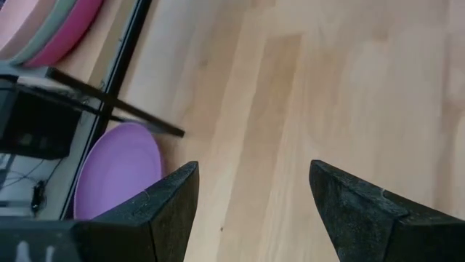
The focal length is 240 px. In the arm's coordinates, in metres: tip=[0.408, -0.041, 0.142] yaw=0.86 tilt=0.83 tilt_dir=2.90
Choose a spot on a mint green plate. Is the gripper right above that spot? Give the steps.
Mint green plate: at (55, 19)
Where the gripper would land: (312, 201)
Gap right in the picture ≈ -0.180 m
Gap up in the picture ≈ 0.155 m
Picture right, in the arm's axes = (cos(yaw), sin(yaw)) = (cos(0.86), sin(0.86)) = (0.652, 0.758)
Picture up, in the arm's axes = (-sin(yaw), cos(yaw)) = (-0.758, 0.652)
Move = gap right × picture right + gap up × picture up = -0.180 × (0.652, 0.758) + 0.155 × (-0.758, 0.652) = (-0.235, -0.035) m
Goal = tip + move = (0.408, -0.041) + (-0.235, -0.035) = (0.173, -0.076) m
Distance to move = √((-0.235)² + (-0.035)²) = 0.238 m
Lined up (within 0.02 m)? 0.238 ≥ 0.02, so no
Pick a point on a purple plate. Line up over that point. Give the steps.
Purple plate: at (121, 168)
Where the gripper would land: (312, 201)
Gap right in the picture ≈ -0.299 m
Gap up in the picture ≈ 0.067 m
Picture right, in the arm's axes = (cos(yaw), sin(yaw)) = (cos(0.86), sin(0.86)) = (0.652, 0.758)
Picture up, in the arm's axes = (-sin(yaw), cos(yaw)) = (-0.758, 0.652)
Move = gap right × picture right + gap up × picture up = -0.299 × (0.652, 0.758) + 0.067 × (-0.758, 0.652) = (-0.246, -0.183) m
Goal = tip + move = (0.408, -0.041) + (-0.246, -0.183) = (0.162, -0.224) m
Distance to move = √((-0.246)² + (-0.183)²) = 0.307 m
Lined up before the move (within 0.02 m)? 0.307 ≥ 0.02, so no
